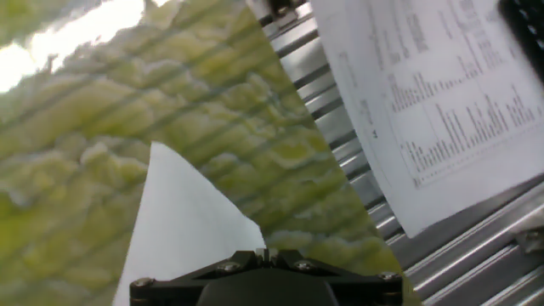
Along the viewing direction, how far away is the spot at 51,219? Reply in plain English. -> Relative to the camera, the spot at 51,219 sits at a depth of 40.9 cm.
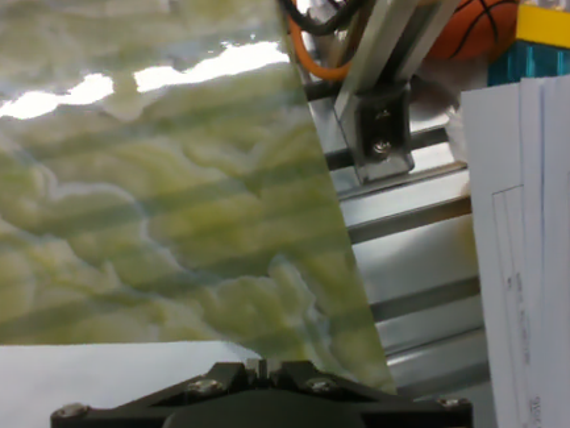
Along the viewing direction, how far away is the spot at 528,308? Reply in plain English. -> Relative to the camera, the spot at 528,308 sits at a depth of 25.4 cm.
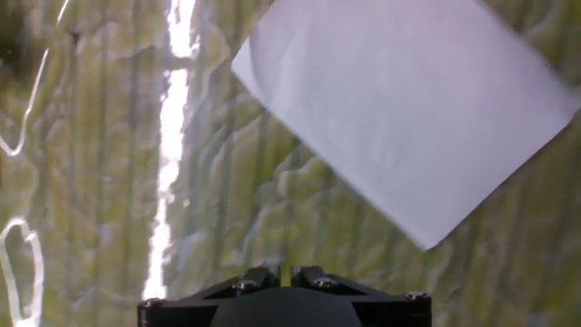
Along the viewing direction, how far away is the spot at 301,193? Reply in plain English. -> Relative to the camera, the spot at 301,193 sits at a depth of 45.8 cm.
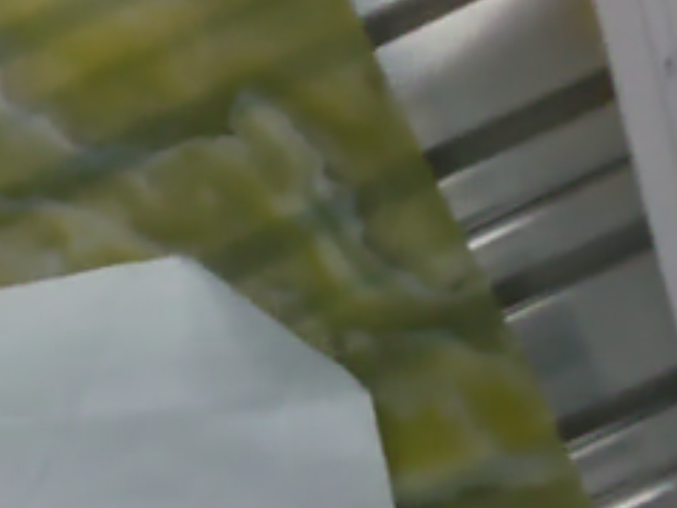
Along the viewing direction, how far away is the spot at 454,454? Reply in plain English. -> Relative to the camera, the spot at 454,454 sits at a depth of 35.1 cm.
